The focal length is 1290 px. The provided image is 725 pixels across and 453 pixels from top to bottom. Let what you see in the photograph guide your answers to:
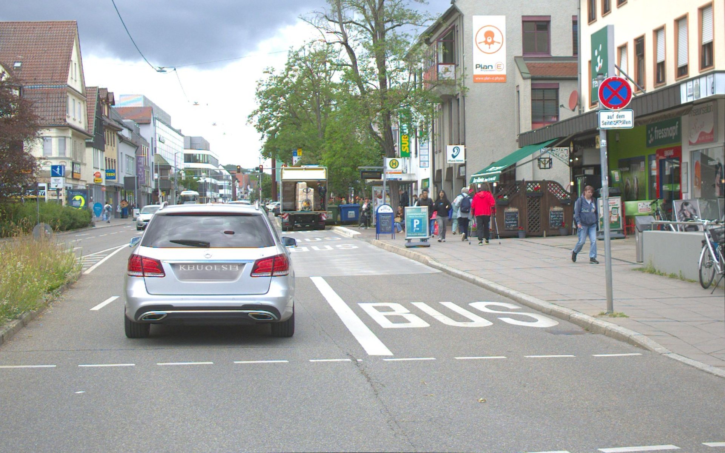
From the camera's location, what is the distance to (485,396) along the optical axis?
1009 cm

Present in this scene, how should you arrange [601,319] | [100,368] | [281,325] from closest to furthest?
1. [100,368]
2. [281,325]
3. [601,319]

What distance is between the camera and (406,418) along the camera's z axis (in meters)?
9.06

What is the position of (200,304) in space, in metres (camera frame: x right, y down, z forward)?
(-1.58, 0.81, 12.78)

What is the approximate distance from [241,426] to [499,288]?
13769 mm

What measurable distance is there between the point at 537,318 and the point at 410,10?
42.6 meters

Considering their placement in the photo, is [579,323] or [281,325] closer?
[281,325]

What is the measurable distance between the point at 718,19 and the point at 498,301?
1750 centimetres

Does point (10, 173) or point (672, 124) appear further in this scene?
point (10, 173)

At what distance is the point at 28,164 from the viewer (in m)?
66.2

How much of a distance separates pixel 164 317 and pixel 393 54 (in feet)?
155

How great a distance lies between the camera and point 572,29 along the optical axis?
194 ft

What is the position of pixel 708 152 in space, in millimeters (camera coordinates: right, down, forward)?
(9241, -1820, 34255)

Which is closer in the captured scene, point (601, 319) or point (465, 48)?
point (601, 319)

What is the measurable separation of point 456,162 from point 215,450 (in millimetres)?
59276

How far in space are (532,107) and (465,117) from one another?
17.2ft

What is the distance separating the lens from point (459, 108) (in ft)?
214

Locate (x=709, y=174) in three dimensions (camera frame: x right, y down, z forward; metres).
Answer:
(9.23, -1.25, 34.18)

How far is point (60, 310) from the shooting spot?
17327 millimetres

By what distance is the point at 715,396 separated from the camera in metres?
10.1

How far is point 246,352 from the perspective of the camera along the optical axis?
12764 mm

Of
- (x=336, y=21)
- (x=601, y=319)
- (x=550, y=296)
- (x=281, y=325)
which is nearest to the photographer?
(x=281, y=325)

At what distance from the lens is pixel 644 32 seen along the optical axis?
41.0 meters
